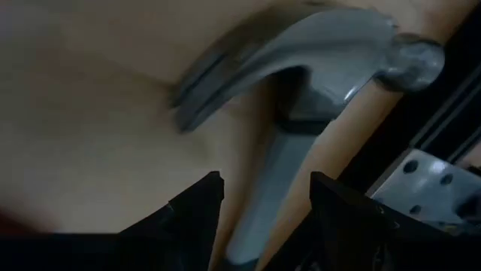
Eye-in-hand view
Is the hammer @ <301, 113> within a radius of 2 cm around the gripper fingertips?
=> no
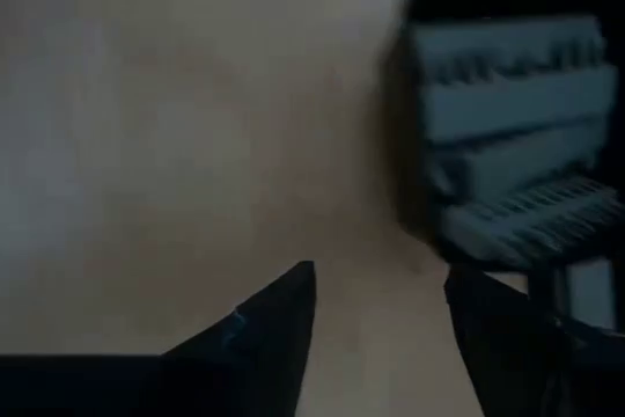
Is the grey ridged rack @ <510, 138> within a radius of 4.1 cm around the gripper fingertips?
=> no
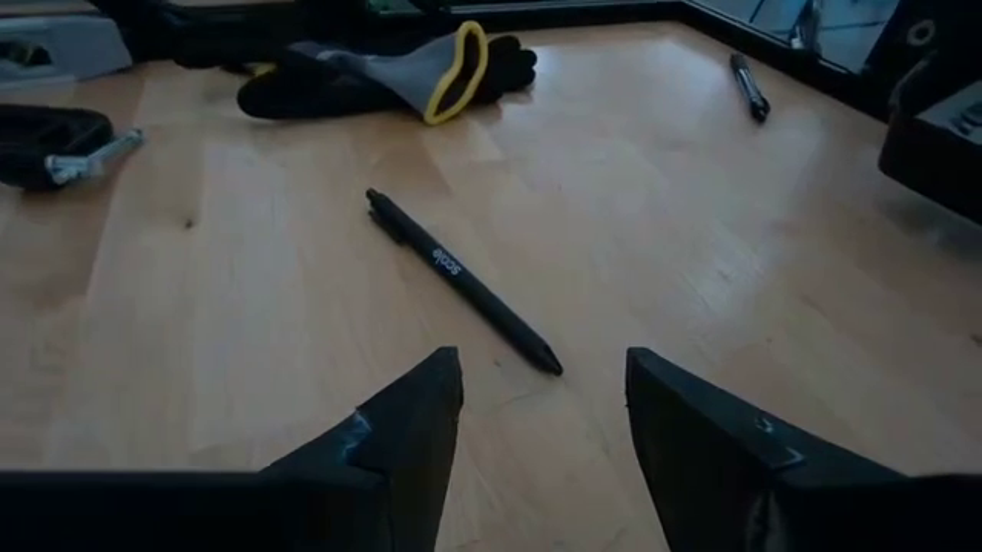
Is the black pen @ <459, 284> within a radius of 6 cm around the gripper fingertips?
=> no
